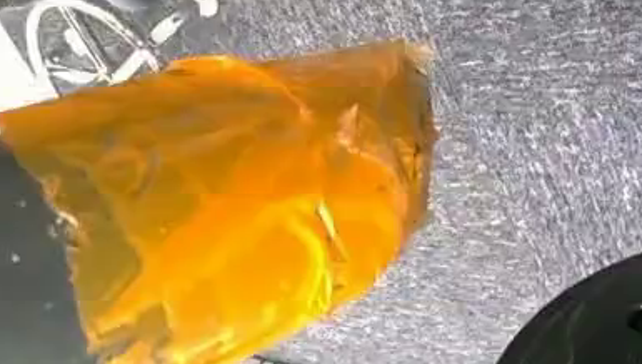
1. How much greater is the camera distance to pixel <361, 328> than to pixel <521, 234>? Answer in metres. Leave out the unit.
0.284
2. How much distance lies between pixel <606, 206> and pixel <361, 328>, point to point? Answer in metres. Leave out the unit.
0.485
3. Compute the depth of pixel <456, 226> in camera coordinates. Answer in metres. Leave out the unit.
0.919
4. Tell me the distance between the camera and pixel <477, 60>. Answer in metres. Leave out the unit.
0.763
